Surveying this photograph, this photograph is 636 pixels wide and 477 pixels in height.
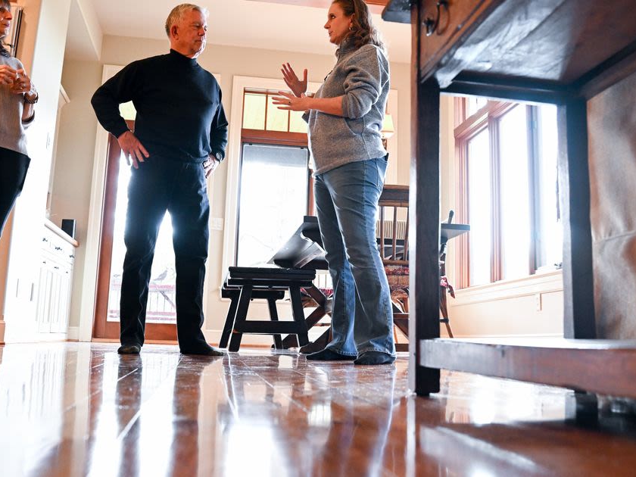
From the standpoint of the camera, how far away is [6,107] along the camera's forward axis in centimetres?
221

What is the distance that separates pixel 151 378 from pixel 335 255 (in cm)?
115

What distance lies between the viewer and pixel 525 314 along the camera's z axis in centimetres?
468

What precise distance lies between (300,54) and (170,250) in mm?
2393

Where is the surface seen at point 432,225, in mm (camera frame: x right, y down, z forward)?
(190, -22, 1040)

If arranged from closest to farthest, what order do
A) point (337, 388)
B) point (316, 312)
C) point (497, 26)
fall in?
point (497, 26) → point (337, 388) → point (316, 312)

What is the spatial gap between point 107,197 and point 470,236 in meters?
3.54

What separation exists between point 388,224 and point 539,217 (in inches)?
71.2

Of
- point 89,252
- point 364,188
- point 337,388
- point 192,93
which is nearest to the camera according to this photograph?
point 337,388

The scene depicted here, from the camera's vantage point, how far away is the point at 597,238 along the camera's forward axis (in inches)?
45.7

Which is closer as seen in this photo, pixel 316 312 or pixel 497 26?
pixel 497 26

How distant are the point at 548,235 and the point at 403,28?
98.8 inches

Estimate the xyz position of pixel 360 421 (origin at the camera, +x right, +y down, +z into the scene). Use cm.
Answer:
(4, 19, 64)

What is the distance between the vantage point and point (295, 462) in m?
0.42

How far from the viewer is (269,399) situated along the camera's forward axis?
2.74 ft

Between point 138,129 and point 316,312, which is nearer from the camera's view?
point 138,129

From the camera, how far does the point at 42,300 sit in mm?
4499

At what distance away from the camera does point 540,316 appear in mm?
4448

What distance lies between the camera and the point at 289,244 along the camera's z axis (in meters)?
3.33

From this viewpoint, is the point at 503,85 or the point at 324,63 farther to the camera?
the point at 324,63

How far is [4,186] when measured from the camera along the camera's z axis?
7.15ft

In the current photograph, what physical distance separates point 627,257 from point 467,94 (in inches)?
15.5

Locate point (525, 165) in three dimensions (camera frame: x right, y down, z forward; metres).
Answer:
(1.66, -0.59, 5.07)
